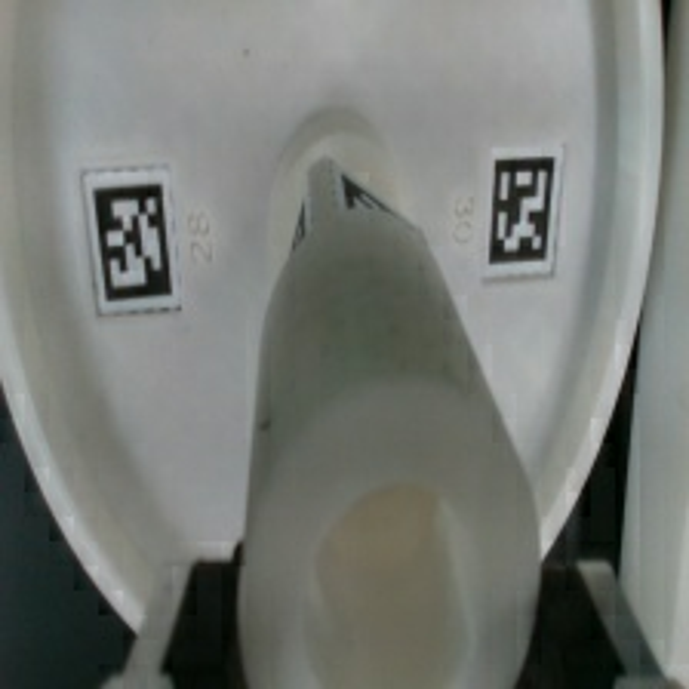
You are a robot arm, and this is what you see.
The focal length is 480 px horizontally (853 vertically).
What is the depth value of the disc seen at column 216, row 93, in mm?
About 149 millimetres
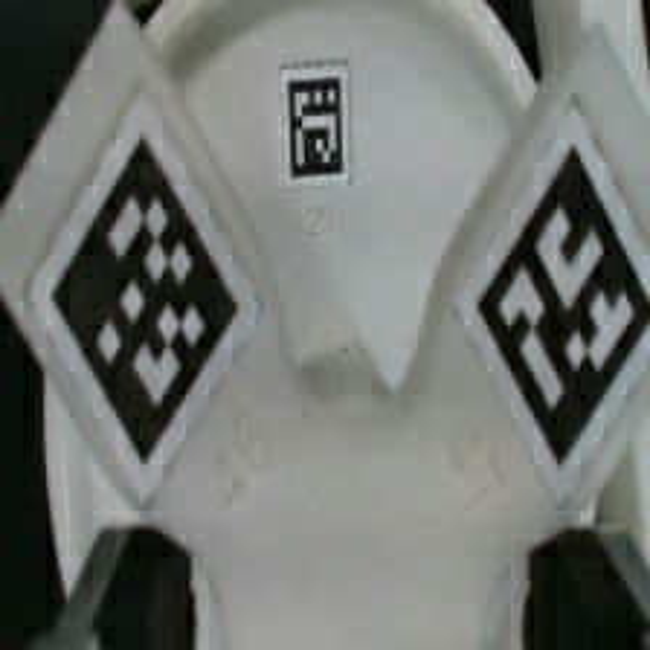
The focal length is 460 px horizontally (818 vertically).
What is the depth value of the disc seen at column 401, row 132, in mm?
About 172 millimetres
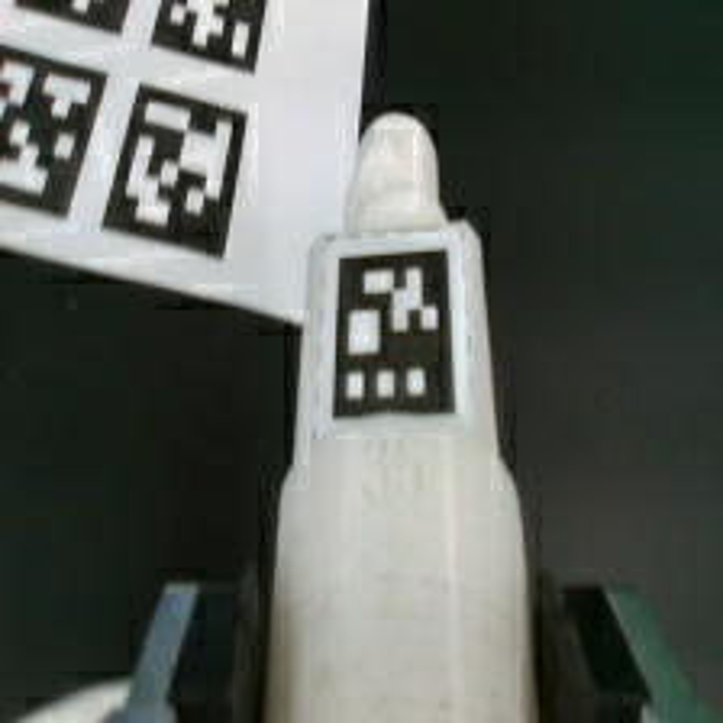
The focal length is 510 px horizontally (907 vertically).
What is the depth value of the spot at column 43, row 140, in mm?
About 206 millimetres
